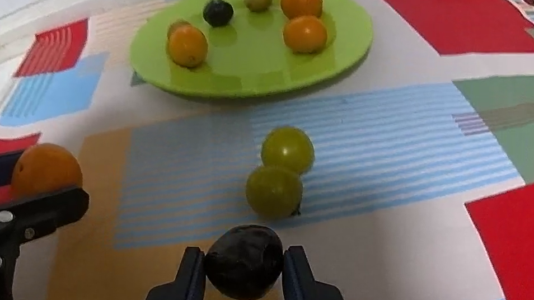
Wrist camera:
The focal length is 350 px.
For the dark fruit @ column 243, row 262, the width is 0.027 m.
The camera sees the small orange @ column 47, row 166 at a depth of 0.140 m.
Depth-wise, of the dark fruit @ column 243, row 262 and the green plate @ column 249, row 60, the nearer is the dark fruit.
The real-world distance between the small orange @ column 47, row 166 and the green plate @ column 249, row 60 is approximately 0.187 m.
